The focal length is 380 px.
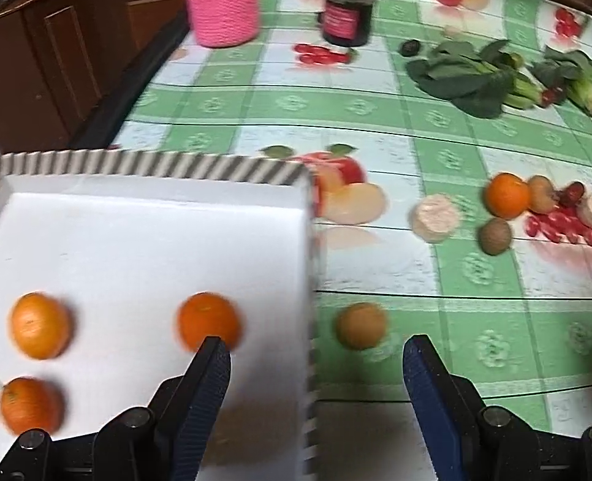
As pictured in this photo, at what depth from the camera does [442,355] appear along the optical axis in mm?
180

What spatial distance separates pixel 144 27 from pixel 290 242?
4.067 ft

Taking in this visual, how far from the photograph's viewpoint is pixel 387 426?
0.16 m

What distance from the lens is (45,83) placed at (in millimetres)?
1037

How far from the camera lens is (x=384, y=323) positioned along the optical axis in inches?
6.87

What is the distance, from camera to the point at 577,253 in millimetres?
217

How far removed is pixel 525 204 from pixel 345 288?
137 mm

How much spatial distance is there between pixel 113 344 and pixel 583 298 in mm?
286

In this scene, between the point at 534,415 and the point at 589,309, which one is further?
the point at 589,309

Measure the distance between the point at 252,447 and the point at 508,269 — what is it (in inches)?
7.13

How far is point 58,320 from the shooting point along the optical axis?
0.16 m

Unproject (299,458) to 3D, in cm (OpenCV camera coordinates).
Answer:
(0.1, 9.5, 14.5)

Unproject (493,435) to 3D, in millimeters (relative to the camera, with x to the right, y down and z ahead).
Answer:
(42, 43, 66)

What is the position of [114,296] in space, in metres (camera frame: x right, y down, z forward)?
(-0.099, 0.030, 0.187)

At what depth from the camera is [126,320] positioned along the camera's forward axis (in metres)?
0.18

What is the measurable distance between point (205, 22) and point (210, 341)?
14.10 inches

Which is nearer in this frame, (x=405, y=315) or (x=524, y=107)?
(x=405, y=315)

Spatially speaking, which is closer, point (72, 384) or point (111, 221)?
point (72, 384)

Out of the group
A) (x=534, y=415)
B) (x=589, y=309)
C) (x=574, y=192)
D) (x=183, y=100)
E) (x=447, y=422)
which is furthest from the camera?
(x=183, y=100)

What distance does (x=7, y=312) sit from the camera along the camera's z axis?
172 millimetres

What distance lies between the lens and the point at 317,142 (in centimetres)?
27.4

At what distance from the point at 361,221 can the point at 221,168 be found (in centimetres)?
9.1

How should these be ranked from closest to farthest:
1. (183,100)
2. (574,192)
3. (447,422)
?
(447,422)
(574,192)
(183,100)
